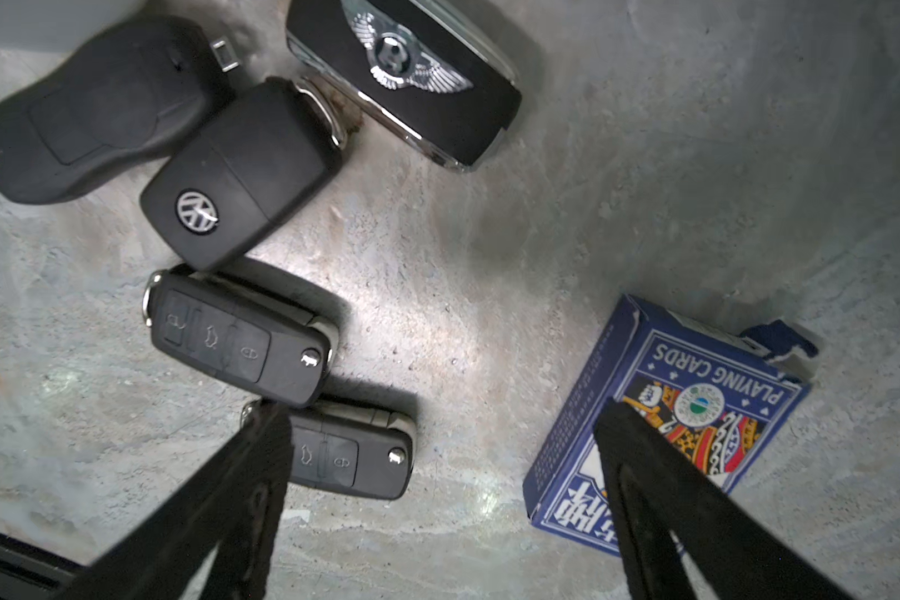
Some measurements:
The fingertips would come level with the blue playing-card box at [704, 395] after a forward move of 3.3 cm.
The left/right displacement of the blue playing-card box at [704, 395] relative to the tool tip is 9.1 cm right.
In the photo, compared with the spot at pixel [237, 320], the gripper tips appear lower.
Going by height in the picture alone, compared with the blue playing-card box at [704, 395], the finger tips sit lower.
